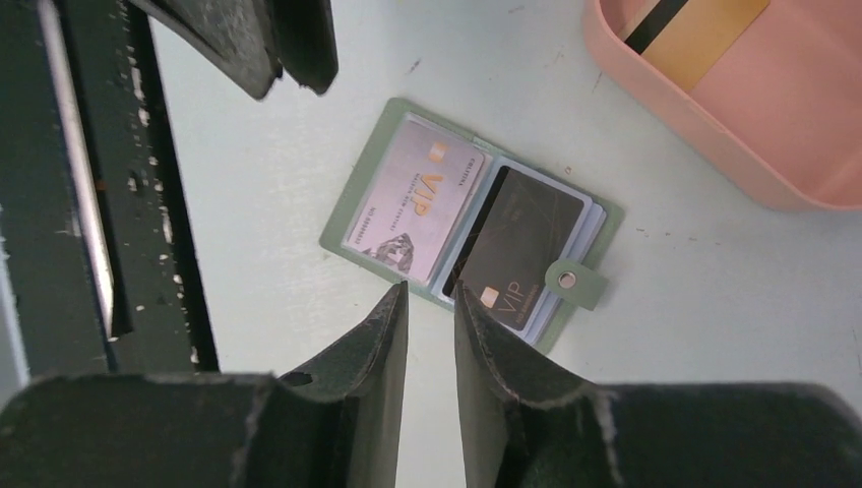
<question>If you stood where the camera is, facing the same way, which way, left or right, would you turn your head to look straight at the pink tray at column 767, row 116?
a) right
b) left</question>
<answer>a)</answer>
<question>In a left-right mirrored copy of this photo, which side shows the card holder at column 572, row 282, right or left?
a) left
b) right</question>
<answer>a)</answer>
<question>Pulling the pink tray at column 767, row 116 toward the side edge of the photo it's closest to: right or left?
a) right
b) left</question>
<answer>a)</answer>
